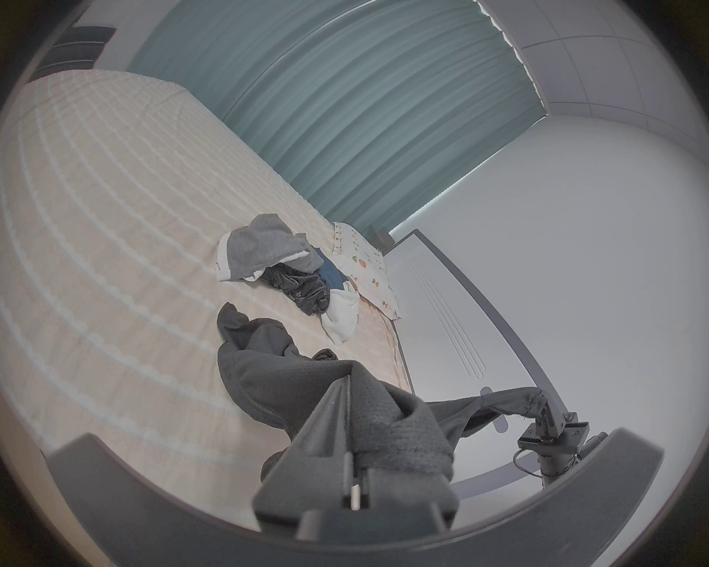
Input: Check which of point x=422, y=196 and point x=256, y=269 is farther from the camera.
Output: Between point x=422, y=196 and point x=256, y=269, the object deeper in the scene is point x=422, y=196.
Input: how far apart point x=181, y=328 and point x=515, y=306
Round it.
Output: In the real scene, point x=181, y=328 and point x=515, y=306 are separated by 96 cm, point to point.
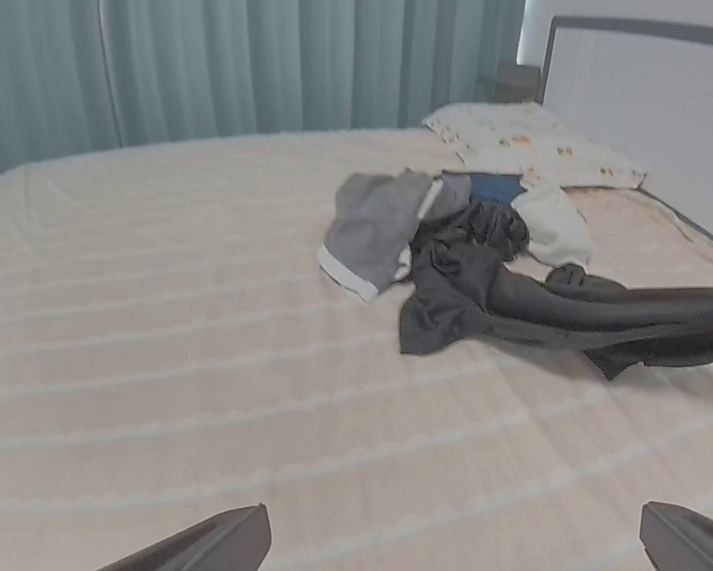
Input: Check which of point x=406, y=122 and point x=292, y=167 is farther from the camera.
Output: Between point x=406, y=122 and point x=292, y=167, the object deeper in the scene is point x=406, y=122.
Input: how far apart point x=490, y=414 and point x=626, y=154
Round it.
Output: In the real scene, point x=490, y=414 and point x=626, y=154 are separated by 93 cm, point to point.
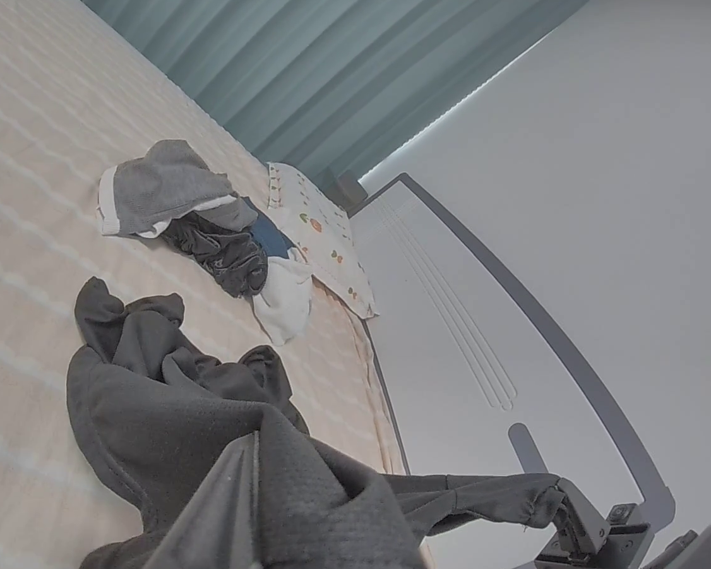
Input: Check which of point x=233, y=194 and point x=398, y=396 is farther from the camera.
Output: Between point x=233, y=194 and point x=398, y=396, the object deeper in the scene is point x=398, y=396.
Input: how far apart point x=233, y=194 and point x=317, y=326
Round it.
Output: In the real scene, point x=233, y=194 and point x=317, y=326 are separated by 40 cm, point to point.
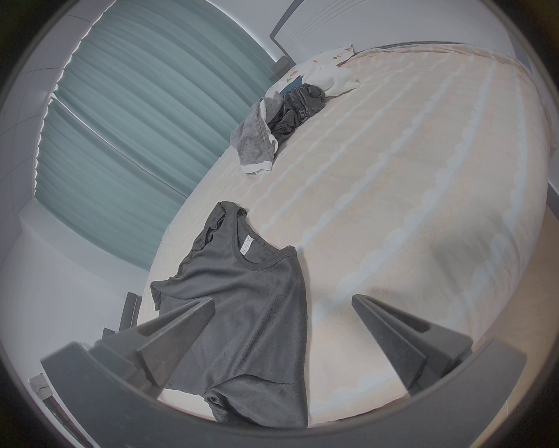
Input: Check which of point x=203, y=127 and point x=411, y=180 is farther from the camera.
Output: Between point x=203, y=127 and point x=411, y=180, the object deeper in the scene is point x=203, y=127.
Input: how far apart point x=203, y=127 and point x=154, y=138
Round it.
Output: In the real scene, point x=203, y=127 and point x=154, y=138 are separated by 53 cm, point to point.
